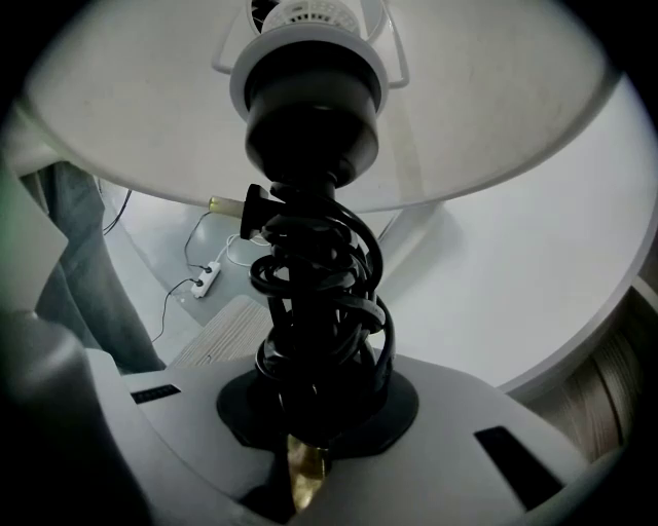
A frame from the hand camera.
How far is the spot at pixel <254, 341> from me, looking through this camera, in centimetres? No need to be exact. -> 19cm.
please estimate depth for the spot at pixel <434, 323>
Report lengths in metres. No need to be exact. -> 0.39m.
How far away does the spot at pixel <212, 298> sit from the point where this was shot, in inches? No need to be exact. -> 23in.
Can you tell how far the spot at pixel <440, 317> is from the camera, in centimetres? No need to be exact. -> 38cm.
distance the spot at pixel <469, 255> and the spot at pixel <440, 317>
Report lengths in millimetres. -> 217mm.
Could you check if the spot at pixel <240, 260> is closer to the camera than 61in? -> Yes.
